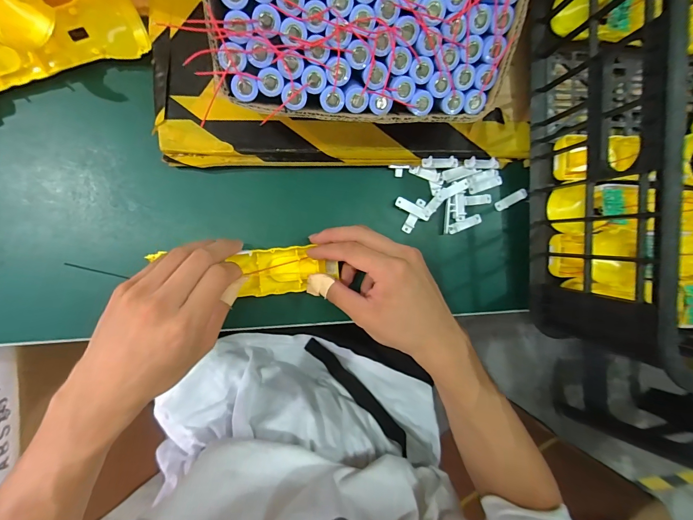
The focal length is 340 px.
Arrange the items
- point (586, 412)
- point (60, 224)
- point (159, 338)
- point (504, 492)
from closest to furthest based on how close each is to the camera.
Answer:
1. point (159, 338)
2. point (60, 224)
3. point (504, 492)
4. point (586, 412)

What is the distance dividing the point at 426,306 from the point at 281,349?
32.1 centimetres

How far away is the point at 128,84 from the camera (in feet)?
1.010

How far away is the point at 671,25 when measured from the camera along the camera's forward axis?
0.711 feet

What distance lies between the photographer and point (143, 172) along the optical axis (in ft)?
1.024

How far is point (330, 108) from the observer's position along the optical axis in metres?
0.256

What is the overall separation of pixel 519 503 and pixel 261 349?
37.2 cm

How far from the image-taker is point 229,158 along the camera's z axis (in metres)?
0.315

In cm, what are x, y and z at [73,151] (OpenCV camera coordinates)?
(-24.2, -9.6, 30.3)

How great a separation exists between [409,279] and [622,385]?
1509 millimetres

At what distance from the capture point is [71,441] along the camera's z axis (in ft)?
0.763

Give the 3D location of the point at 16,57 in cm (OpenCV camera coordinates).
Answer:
(-27.6, -16.9, 28.6)

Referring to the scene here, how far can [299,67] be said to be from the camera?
23.8cm

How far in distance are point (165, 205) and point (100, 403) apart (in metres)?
0.170

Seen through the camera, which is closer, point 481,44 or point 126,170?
point 481,44

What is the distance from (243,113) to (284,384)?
1.163ft

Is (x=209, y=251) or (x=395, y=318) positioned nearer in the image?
(x=209, y=251)

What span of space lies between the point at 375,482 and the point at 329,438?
88 mm

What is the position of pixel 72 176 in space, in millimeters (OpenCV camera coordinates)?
(-242, -74, 302)

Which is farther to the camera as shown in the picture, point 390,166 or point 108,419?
point 390,166

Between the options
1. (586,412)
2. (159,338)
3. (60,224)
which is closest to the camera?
(159,338)

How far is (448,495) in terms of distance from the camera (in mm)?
387

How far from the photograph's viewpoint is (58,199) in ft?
0.988
